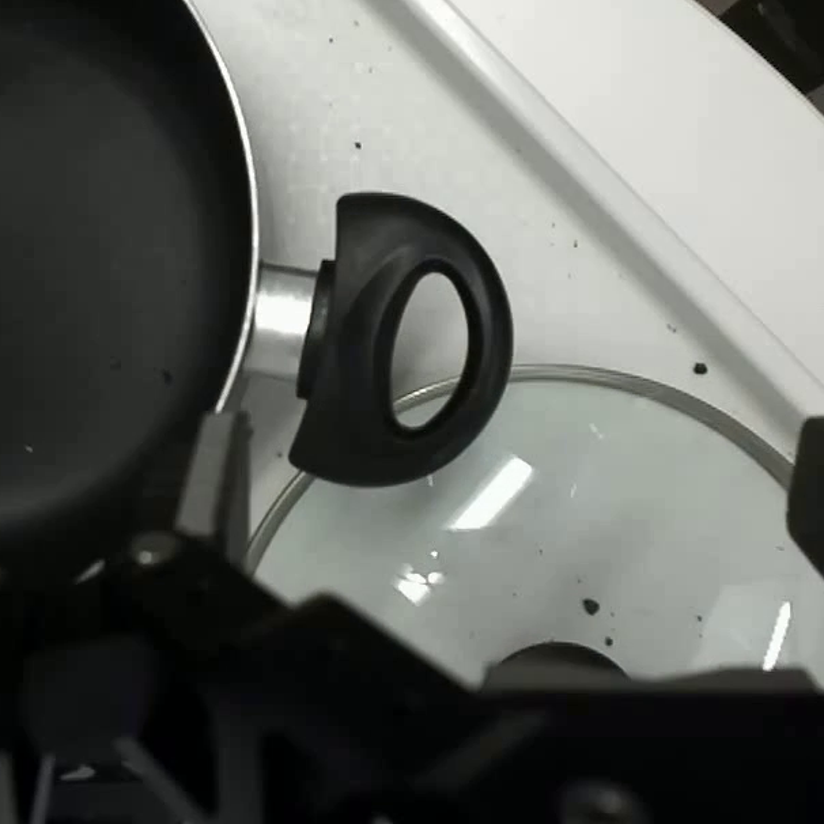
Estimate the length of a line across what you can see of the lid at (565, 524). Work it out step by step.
Physical size ≈ 9.9 cm
Edge pixels: (561, 640), (572, 381)
Size in pixels = √((572 - 561)² + (640 - 381)²) = 259 px
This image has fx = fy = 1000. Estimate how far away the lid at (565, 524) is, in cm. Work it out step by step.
Distance from the camera = focal length × physical size / size in pixels = 1000 × 9.9 / 259 = 38.2 cm
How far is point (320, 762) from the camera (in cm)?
8.8
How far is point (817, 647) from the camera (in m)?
0.373
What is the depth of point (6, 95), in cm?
40.1
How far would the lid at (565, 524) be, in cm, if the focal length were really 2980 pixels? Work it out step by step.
Distance from the camera = focal length × physical size / size in pixels = 2980 × 9.9 / 259 = 113.9 cm
